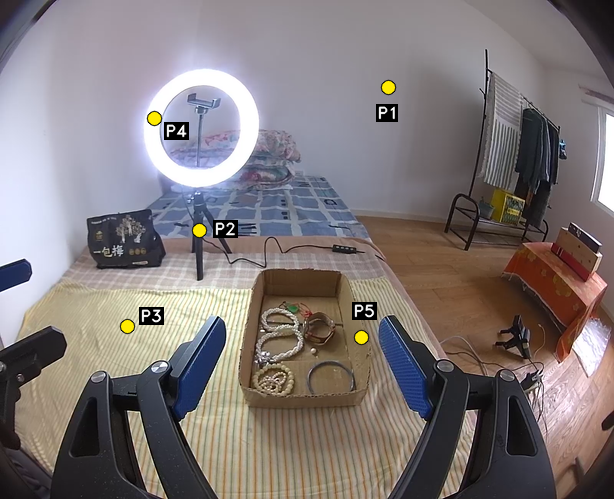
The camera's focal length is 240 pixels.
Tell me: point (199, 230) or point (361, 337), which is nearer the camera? Point (361, 337).
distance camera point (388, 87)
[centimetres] About 134.0 cm.
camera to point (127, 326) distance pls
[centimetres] About 35.8 cm.
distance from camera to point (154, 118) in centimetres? About 36.4 cm.
